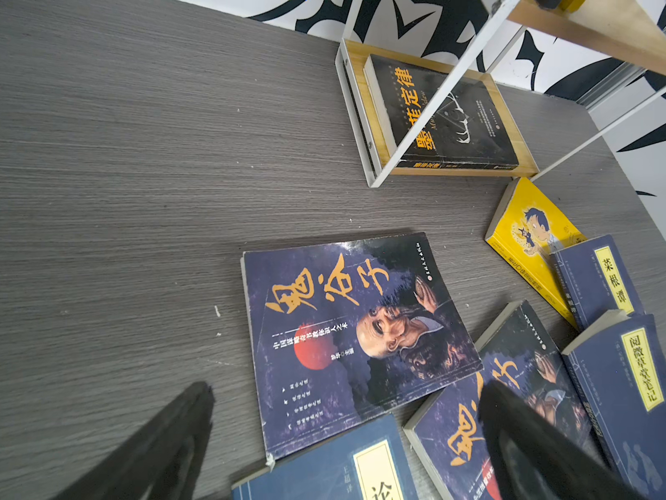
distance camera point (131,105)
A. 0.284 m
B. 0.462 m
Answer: A
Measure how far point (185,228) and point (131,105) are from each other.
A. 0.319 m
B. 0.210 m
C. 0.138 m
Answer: C
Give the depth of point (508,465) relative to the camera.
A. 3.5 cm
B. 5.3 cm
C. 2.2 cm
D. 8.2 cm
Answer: D
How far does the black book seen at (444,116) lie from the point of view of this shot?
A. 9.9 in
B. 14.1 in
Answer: B
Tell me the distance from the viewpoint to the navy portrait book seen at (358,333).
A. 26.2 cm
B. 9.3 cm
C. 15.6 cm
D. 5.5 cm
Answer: A
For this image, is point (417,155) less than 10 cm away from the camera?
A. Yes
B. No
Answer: B
